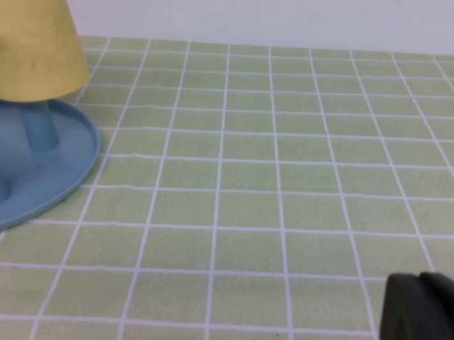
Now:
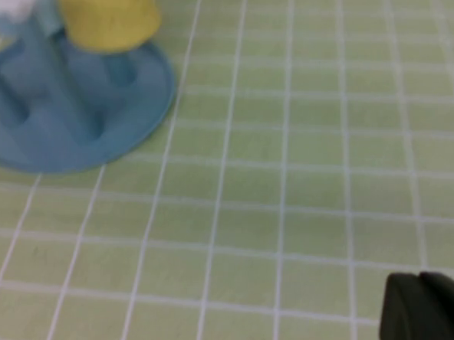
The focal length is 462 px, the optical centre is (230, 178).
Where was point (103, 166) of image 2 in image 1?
[4, 231]
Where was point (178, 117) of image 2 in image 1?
[100, 181]
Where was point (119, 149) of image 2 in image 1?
[26, 213]
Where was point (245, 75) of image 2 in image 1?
[177, 142]
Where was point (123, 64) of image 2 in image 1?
[43, 126]
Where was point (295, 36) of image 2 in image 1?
[231, 109]
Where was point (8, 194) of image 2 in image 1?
out of view
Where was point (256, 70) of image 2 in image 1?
[189, 137]
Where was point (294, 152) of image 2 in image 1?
[227, 214]
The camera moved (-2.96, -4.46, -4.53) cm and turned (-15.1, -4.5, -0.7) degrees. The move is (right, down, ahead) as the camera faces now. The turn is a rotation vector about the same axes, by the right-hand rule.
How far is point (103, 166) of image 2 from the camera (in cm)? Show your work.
In image 1: (4, 231)
Lens distortion: small
Without the rotation = (4, 231) rotated by (15.1, 4.5, 0.7) degrees = (47, 106)
Shift in y = 106 − 166 = -60 px
Pixels from centre = 106 − 178 = -72 px
Depth = (focal length × move down − pixels from centre × move ahead) ÷ shift = (462 × (-4.46) − (-72) × (-4.53)) ÷ (-60) = (-2060.52 − 326.16) ÷ (-60) = -2386.68 ÷ (-60) = 39.8 cm
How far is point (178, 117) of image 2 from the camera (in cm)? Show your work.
In image 1: (100, 181)
Lens distortion: small
Without the rotation = (100, 181) rotated by (15.1, 4.5, 0.7) degrees = (136, 56)
Shift in y = 56 − 117 = -61 px
Pixels from centre = 56 − 178 = -122 px
Depth = (focal length × move down − pixels from centre × move ahead) ÷ shift = (462 × (-4.46) − (-122) × (-4.53)) ÷ (-61) = (-2060.52 − 552.66) ÷ (-61) = -2613.18 ÷ (-61) = 42.8 cm
